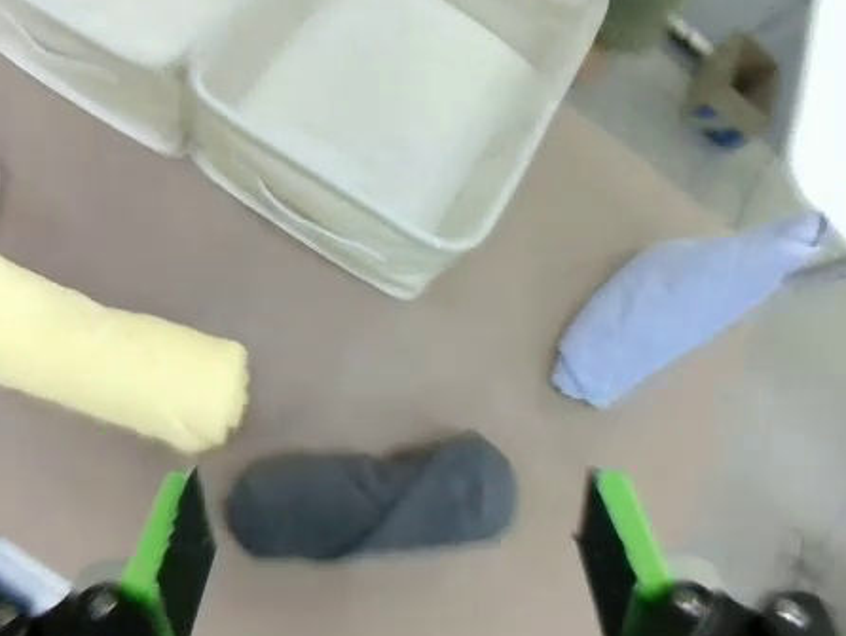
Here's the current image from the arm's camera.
Operator: Figure out the length of the grey roll at 370,496. Roughly is fine.
Robot: Around 8 inches, longest side.
Operator: Grasp planning: width of the grey roll at 370,496? Roughly is fine.
Robot: About 3 inches across.
Operator: Compute the depth of the grey roll at 370,496 in camera coordinates. Roughly is fine.
Robot: 18 inches or so.
